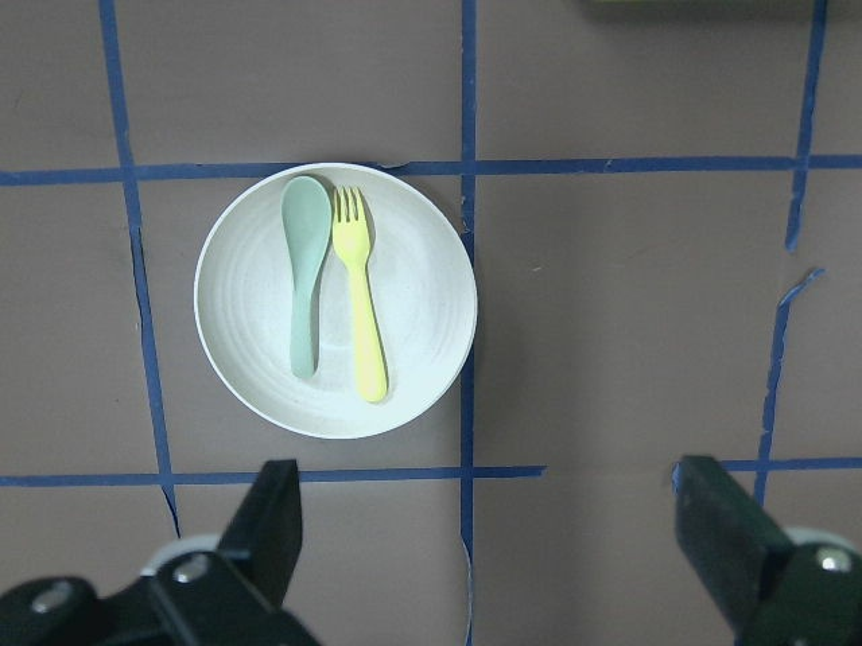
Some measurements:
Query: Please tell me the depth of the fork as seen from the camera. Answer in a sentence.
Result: Relative to the camera, the fork sits at a depth of 17.9 inches.
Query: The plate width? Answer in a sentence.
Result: The real width of the plate is roughly 7.7 inches.
